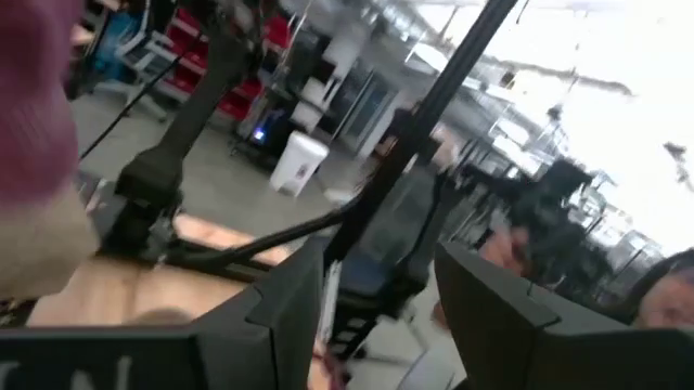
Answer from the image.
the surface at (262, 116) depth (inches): 161
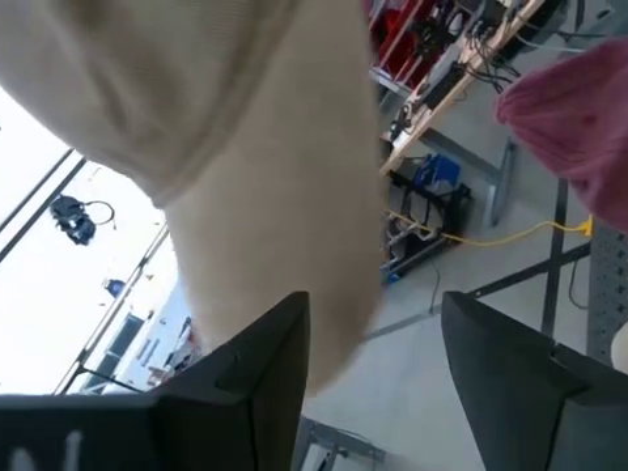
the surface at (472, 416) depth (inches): 3
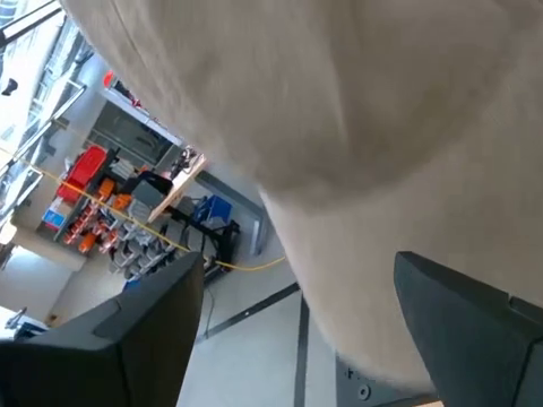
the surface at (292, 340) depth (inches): 74
